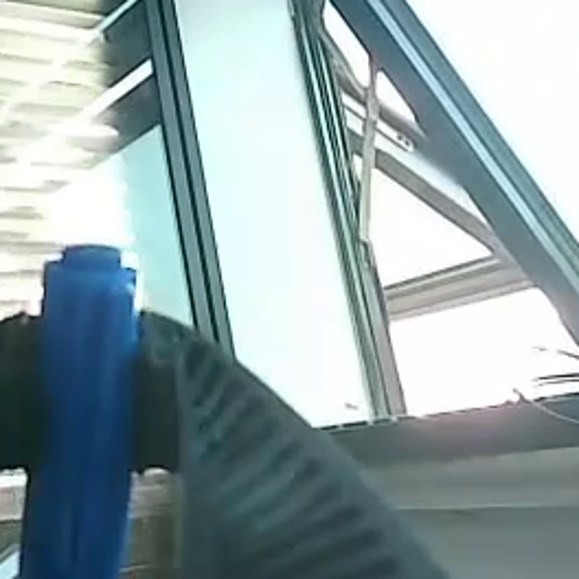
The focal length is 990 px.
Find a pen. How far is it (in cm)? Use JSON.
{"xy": [82, 439], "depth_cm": 12.0}
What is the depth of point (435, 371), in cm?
102.2
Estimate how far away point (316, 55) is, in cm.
101.5
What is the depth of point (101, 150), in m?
0.886
